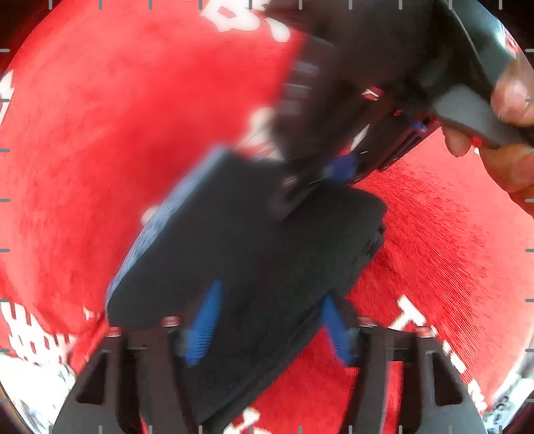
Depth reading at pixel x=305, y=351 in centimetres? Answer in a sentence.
Along the camera's viewing axis, pixel x=305, y=351 is 15.4 cm out.
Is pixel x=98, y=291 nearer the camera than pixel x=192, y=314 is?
No.
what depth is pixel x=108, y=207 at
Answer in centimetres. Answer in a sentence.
The distance from the camera to pixel x=108, y=207 is 21.0 cm.
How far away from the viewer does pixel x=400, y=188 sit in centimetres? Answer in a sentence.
From the viewpoint of this photo, pixel x=400, y=188 is 17.7 cm away.
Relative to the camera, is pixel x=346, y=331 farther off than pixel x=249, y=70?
No.
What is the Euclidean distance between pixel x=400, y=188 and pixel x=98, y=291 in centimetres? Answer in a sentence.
The straight-line distance between pixel x=400, y=188 and pixel x=98, y=291 is 46.7 cm.
